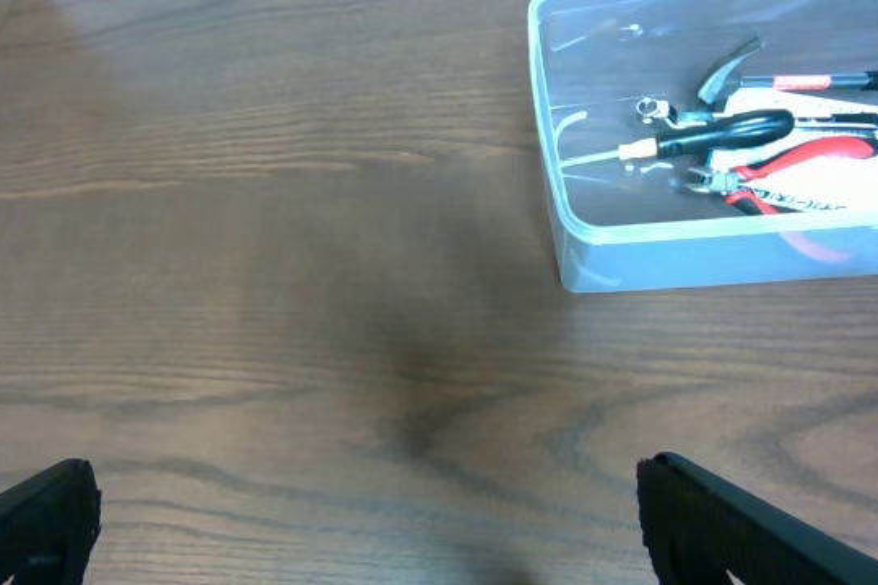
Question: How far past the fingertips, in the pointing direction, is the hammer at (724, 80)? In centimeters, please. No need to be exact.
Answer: 31 centimeters

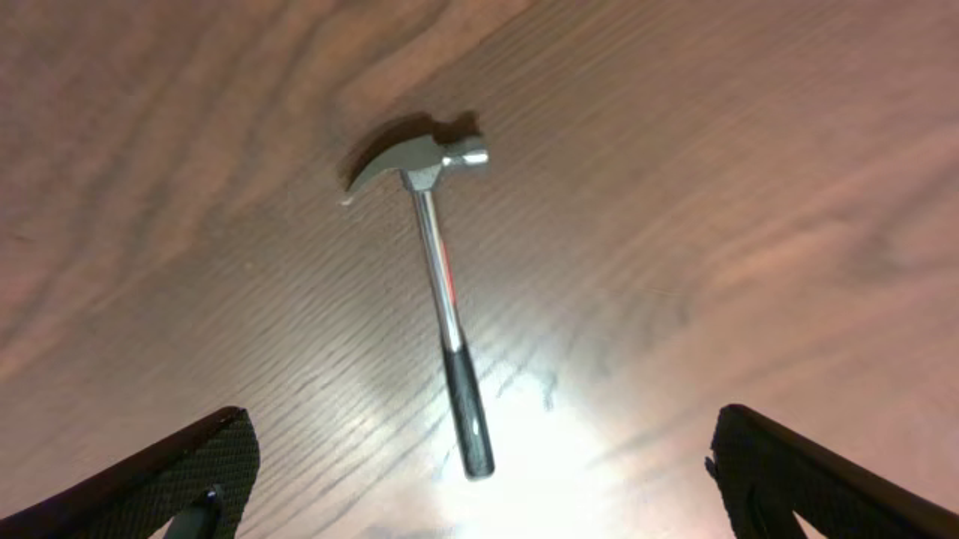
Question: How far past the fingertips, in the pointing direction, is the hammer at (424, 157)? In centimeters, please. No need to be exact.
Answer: 14 centimeters

